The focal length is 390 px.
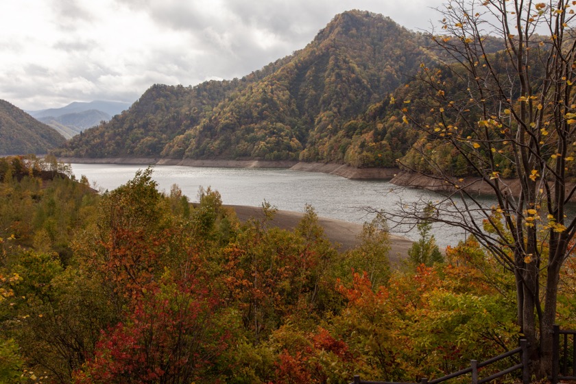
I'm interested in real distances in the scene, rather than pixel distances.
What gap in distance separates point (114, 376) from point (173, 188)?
189 feet

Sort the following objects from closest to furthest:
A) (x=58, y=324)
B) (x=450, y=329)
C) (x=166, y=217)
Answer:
(x=450, y=329), (x=58, y=324), (x=166, y=217)

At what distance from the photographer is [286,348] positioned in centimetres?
1272

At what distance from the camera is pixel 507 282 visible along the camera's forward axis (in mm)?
10750

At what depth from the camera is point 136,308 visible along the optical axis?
1189 centimetres

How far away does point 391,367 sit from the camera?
33.3ft

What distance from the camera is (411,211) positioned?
9.11 m

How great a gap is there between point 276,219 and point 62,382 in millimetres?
44586

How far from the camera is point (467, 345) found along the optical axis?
8469 millimetres

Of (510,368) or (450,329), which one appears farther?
(450,329)

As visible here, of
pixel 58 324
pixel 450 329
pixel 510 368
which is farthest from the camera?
pixel 58 324

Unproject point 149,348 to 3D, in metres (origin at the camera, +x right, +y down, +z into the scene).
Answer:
(-3.39, 3.83, 9.48)

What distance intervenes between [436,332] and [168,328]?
266 inches

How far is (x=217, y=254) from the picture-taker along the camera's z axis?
2284 centimetres

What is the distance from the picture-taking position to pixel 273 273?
21.8 m

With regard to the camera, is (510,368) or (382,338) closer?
(510,368)

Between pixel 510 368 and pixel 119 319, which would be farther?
pixel 119 319

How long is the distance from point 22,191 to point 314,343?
7398 centimetres

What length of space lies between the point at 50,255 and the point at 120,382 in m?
18.6

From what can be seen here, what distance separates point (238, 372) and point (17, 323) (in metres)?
11.1

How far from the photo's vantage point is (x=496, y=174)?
24.1 feet

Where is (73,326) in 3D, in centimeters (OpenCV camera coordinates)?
(-881, 551, 1588)

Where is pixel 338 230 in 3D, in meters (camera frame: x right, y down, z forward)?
(7.23, 5.46, 55.44)
